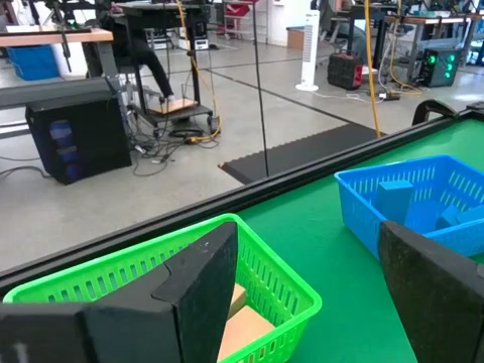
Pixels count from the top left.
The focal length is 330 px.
Q: Fingertips to the green basket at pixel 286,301, what's the distance? Roughly is fine. Use a full sentence.
A: Measured at the fingertips, my distance to the green basket is 0.12 metres.
Q: In order to align with the small blue block at pixel 450,217, should the arm translate left or right? Use a full sentence.
A: The small blue block at pixel 450,217 is positioned to the gripper's right.
Q: Find the depth of the small blue block at pixel 450,217. Roughly is fine. Use a full sentence.
A: The estimated depth of the small blue block at pixel 450,217 from the camera is 0.31 metres.
